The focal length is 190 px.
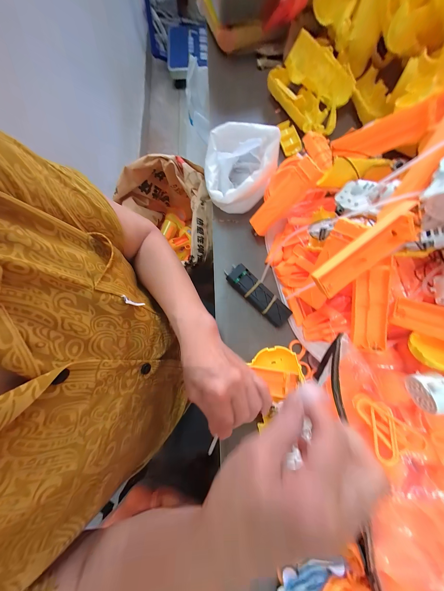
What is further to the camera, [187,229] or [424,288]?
[187,229]

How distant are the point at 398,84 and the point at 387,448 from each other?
0.480 metres

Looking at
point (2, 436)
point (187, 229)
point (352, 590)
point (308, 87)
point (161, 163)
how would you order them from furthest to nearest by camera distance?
point (187, 229) → point (161, 163) → point (308, 87) → point (352, 590) → point (2, 436)

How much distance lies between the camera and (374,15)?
31.4cm

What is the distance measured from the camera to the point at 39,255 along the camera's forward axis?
14.4 cm

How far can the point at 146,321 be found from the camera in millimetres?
223

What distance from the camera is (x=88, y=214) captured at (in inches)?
7.84

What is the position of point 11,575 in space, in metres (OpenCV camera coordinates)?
(-0.136, 0.181, 0.124)

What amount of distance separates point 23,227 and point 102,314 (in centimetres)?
8.5

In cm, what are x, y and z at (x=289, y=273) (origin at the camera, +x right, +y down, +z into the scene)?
(10.2, -3.4, 29.1)

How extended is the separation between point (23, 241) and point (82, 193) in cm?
8.6

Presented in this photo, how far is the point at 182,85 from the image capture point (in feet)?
3.960

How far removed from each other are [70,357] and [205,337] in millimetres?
126

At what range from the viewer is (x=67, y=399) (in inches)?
6.00

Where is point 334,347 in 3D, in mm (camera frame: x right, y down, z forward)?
(131, 61, 224)

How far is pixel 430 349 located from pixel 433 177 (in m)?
0.169

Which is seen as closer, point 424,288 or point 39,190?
point 39,190

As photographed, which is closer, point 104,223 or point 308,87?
point 104,223

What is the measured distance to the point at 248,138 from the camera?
0.303m

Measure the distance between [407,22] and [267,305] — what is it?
1.472 feet

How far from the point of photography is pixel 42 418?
0.137 meters

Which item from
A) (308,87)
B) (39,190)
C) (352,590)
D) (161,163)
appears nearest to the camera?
(39,190)

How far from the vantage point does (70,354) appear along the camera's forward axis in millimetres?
157
